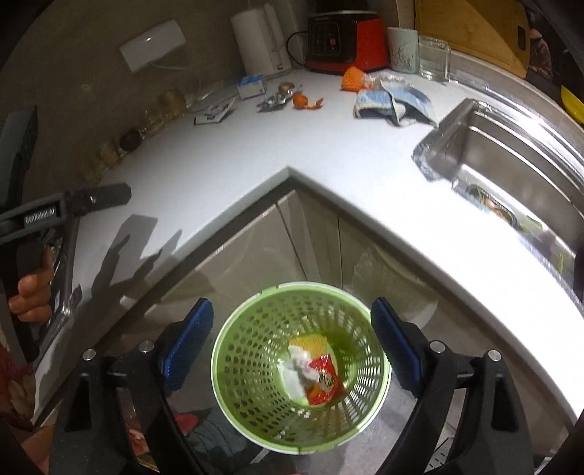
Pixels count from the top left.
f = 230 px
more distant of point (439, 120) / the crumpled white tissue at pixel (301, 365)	the crumpled white tissue at pixel (301, 365)
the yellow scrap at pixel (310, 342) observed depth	509 mm
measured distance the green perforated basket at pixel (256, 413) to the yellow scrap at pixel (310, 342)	242 mm
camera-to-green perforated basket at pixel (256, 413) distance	298 mm
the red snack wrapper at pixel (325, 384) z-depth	447 mm
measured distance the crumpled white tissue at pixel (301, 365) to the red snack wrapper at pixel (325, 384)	76 mm
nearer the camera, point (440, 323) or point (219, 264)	point (440, 323)
